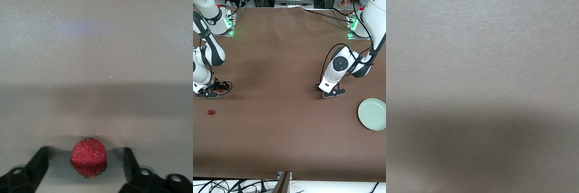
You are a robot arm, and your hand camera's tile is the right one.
The z-distance from the camera to the point at <502, 177> is 152 millimeters.
From where the picture was taken, the point at <577, 66> is about 147 millimeters away.
Between the point at <525, 73> and the point at <577, 66>, the distance is 26 millimeters.
Measured from the camera, the point at <419, 121> is 147 millimeters away.
